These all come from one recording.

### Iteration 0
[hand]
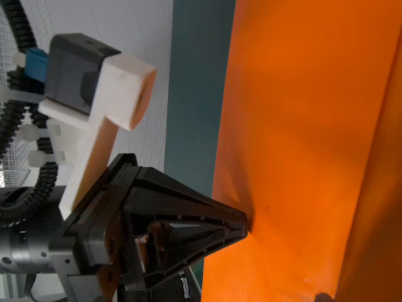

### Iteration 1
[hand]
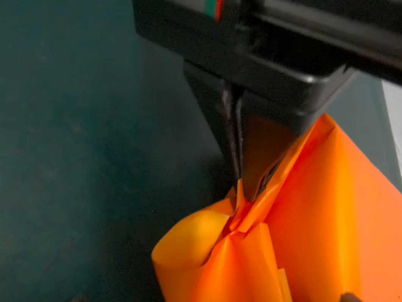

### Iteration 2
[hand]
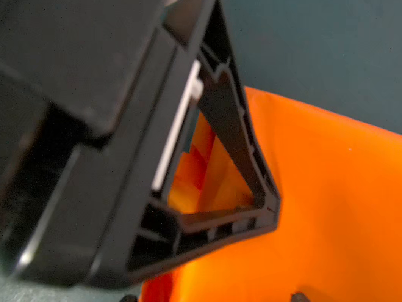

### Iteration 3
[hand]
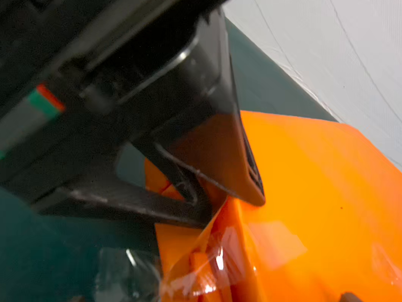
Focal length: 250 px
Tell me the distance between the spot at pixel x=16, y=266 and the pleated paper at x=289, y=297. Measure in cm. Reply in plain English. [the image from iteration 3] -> The Euclidean distance from the spot at pixel x=16, y=266 to the pleated paper at x=289, y=297 measures 13.6 centimetres.
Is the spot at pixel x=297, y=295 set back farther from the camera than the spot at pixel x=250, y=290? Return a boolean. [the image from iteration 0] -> false
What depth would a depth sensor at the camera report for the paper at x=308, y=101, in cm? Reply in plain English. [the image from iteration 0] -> The paper at x=308, y=101 has a depth from the camera of 13.3 centimetres.
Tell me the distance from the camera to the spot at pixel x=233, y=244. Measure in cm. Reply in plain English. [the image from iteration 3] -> Along the camera's viewing axis, the spot at pixel x=233, y=244 is 10.6 centimetres out.
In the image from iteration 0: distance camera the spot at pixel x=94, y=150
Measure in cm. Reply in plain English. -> Relative to the camera, the spot at pixel x=94, y=150 sits at a depth of 14.4 centimetres.
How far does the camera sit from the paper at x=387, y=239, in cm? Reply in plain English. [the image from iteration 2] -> The paper at x=387, y=239 lies at roughly 12.0 centimetres from the camera.
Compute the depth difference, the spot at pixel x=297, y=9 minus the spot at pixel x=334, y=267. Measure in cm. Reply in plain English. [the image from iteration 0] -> From the viewpoint, the spot at pixel x=297, y=9 is farther than the spot at pixel x=334, y=267 by approximately 2.8 centimetres.
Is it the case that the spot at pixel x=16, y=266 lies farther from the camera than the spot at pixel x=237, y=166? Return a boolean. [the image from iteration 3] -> true
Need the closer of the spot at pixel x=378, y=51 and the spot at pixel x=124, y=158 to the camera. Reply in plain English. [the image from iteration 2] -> Comparing the spot at pixel x=378, y=51 and the spot at pixel x=124, y=158, the smaller distance from the camera belongs to the spot at pixel x=124, y=158.
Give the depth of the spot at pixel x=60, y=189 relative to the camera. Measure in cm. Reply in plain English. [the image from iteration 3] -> As far as I can tell, the spot at pixel x=60, y=189 is 7.7 centimetres from the camera.
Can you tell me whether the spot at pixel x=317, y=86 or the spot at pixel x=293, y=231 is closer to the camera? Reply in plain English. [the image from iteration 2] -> The spot at pixel x=317, y=86 and the spot at pixel x=293, y=231 differ in depth, and the closer of them is the spot at pixel x=293, y=231.
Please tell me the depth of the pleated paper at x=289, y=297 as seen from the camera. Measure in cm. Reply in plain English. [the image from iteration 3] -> The estimated depth of the pleated paper at x=289, y=297 from the camera is 9.6 centimetres.
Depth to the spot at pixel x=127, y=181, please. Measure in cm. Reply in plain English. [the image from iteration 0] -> The z-distance from the camera to the spot at pixel x=127, y=181 is 16.8 centimetres.
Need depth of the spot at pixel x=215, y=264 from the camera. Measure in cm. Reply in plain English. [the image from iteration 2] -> The z-distance from the camera to the spot at pixel x=215, y=264 is 9.9 centimetres.
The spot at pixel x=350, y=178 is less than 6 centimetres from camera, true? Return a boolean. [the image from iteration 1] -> false
